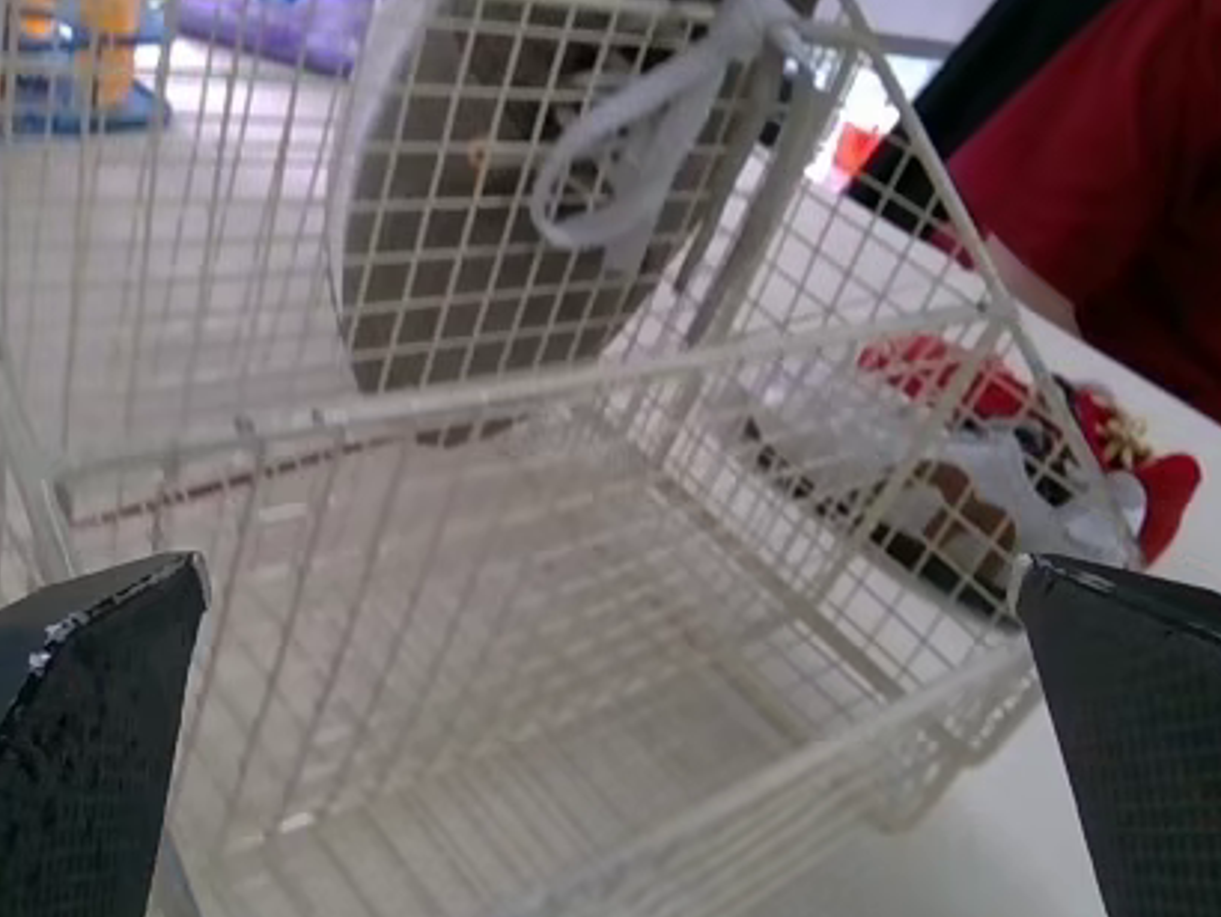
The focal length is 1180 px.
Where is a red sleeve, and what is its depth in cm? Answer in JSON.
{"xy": [1130, 117], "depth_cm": 84.8}
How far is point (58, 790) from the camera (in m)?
0.071
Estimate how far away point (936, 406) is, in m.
0.331
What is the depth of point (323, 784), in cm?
27.3
